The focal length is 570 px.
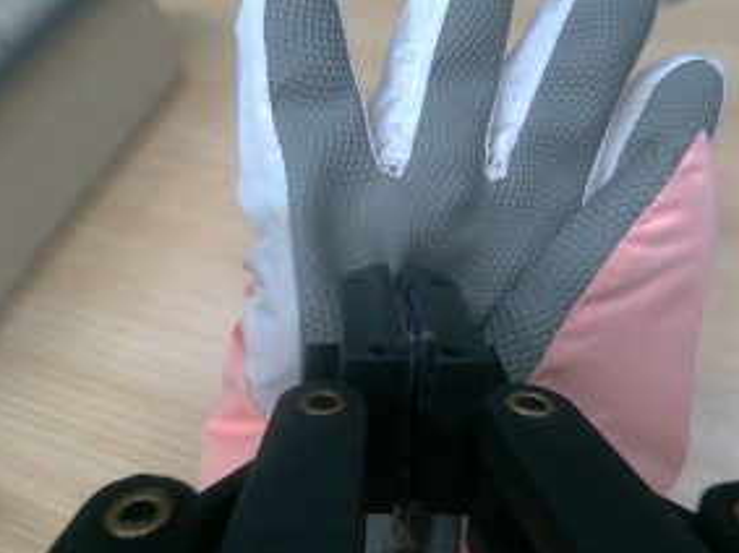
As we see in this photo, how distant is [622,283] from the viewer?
0.406ft

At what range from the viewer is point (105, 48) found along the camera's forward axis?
0.273 m

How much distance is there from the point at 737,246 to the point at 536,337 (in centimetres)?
14.7

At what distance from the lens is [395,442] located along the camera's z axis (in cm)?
8.3

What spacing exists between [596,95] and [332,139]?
0.066 m

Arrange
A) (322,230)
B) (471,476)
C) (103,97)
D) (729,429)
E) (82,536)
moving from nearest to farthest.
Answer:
1. (82,536)
2. (471,476)
3. (322,230)
4. (729,429)
5. (103,97)

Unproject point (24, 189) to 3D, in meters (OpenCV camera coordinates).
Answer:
(-0.157, -0.040, 0.248)

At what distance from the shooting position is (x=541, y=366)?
0.122 meters

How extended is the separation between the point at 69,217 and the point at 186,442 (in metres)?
0.147

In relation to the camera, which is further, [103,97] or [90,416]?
[103,97]

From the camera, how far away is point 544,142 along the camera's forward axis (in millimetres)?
143

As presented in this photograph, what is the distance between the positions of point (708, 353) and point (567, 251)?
10.8 cm

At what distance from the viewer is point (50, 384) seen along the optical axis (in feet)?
0.751

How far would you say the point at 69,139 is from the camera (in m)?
0.266

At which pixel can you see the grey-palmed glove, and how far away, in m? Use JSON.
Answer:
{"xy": [460, 173], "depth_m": 0.139}

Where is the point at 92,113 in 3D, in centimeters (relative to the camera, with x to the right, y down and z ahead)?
(-13.8, -8.2, 27.6)

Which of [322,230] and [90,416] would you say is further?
[90,416]

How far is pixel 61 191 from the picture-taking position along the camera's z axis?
26.9 centimetres
